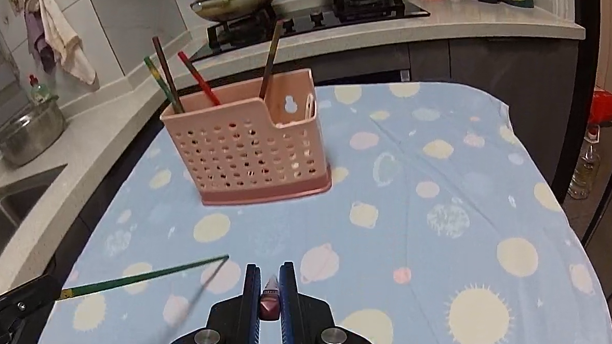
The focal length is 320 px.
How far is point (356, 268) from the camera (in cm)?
31.0
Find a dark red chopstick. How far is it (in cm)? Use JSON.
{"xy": [207, 89], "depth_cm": 39.2}
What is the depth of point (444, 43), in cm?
69.5
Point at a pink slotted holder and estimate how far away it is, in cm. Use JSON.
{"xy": [241, 159], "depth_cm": 38.8}
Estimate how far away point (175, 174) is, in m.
0.536
